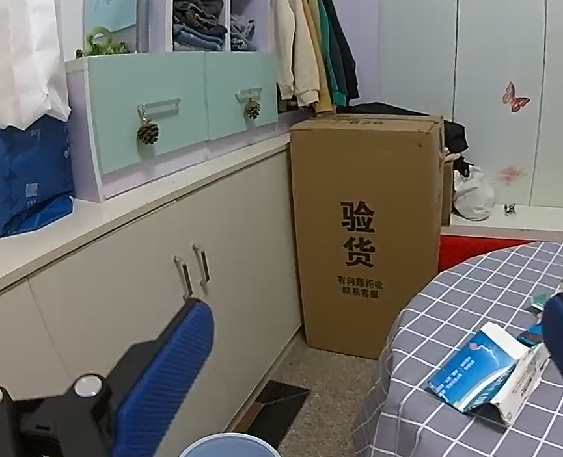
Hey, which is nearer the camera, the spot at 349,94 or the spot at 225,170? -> The spot at 225,170.
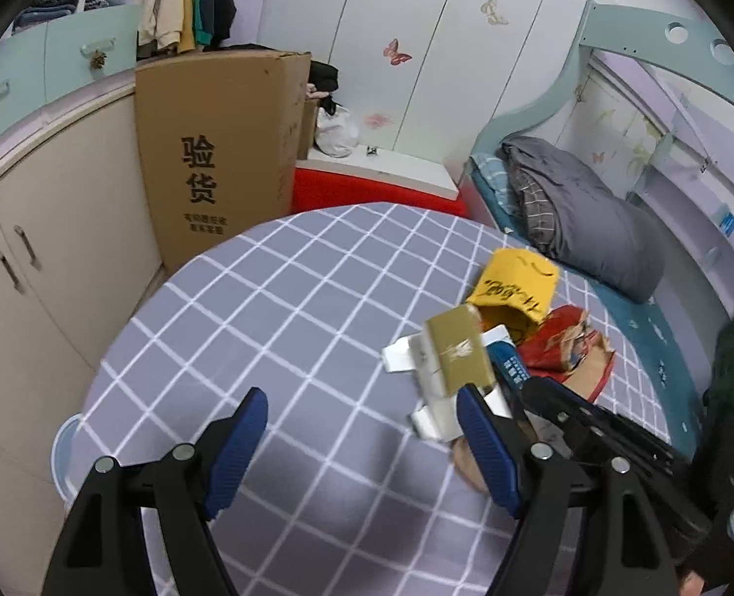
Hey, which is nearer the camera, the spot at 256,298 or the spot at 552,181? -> The spot at 256,298.
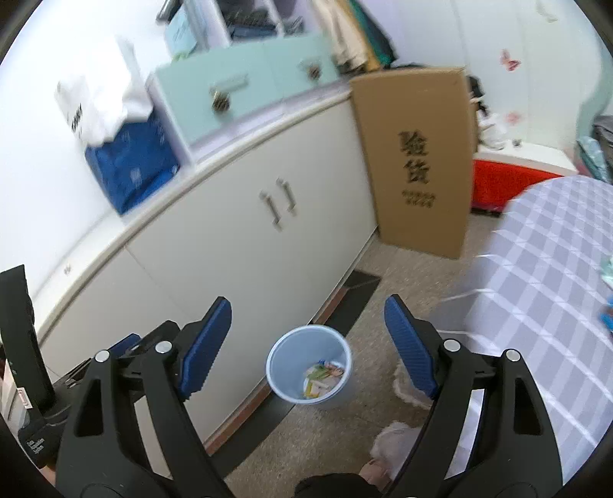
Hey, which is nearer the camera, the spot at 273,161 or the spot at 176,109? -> The spot at 176,109.
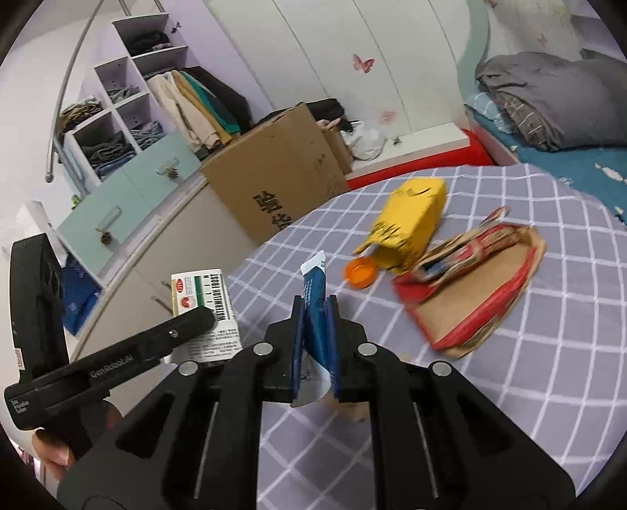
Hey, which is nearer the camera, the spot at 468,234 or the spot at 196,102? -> The spot at 468,234.
